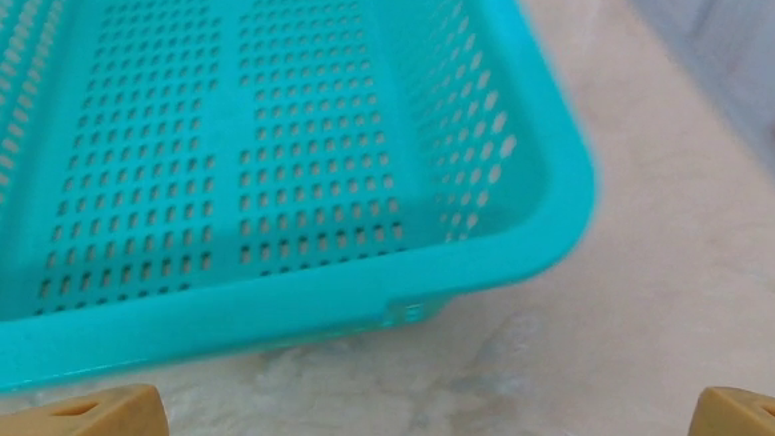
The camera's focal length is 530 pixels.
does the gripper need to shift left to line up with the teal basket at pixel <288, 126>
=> Yes
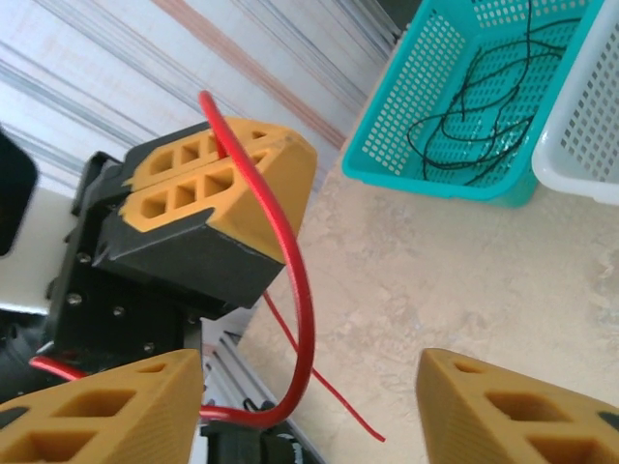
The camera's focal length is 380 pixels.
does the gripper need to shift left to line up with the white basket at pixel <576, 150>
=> No
